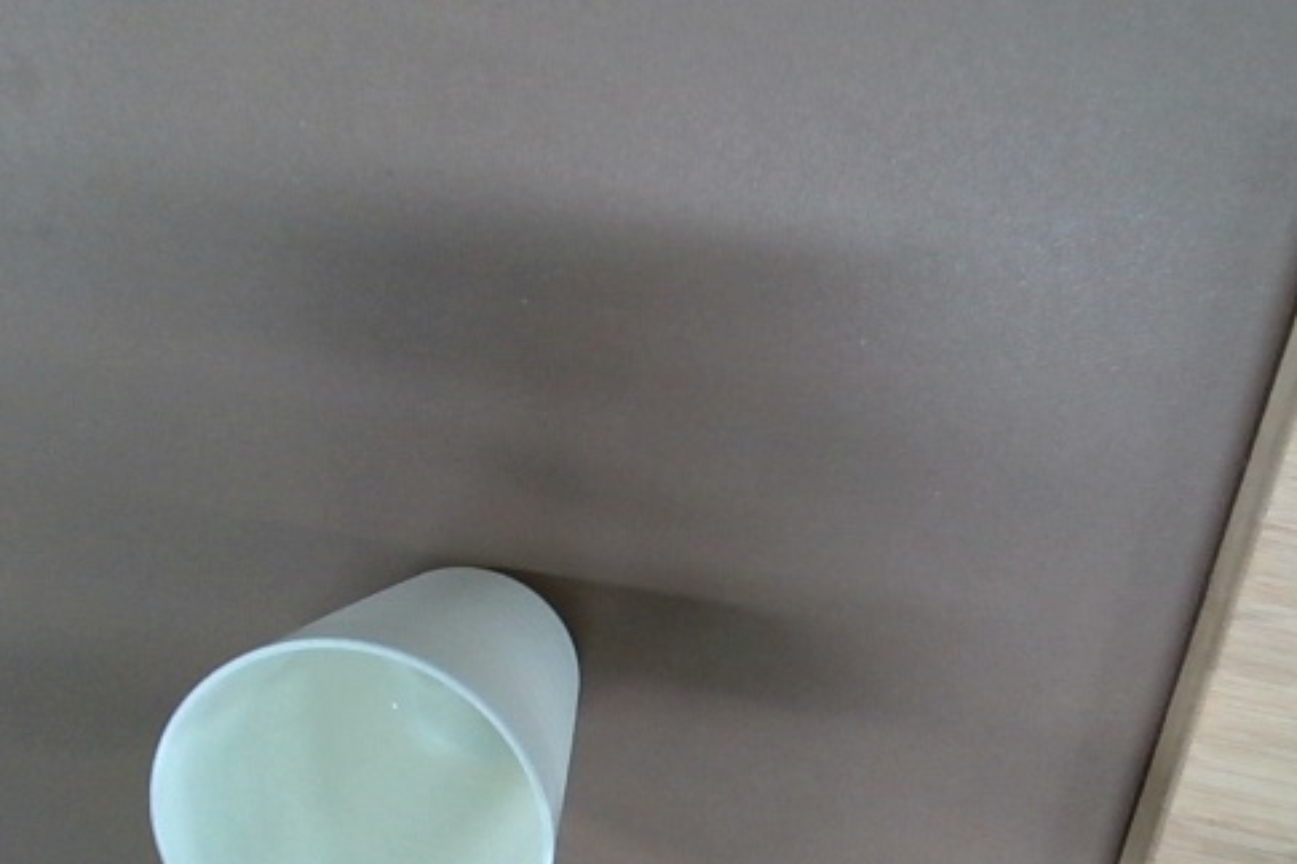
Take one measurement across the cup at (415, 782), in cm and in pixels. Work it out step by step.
Actual size ≈ 7.5 cm
Endpoints: (159, 743), (561, 805)
Size in the image = √((561 - 159)² + (805 - 743)²) = 407 px
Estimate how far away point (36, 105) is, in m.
0.241
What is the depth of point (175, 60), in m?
0.237
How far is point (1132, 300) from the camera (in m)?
0.239
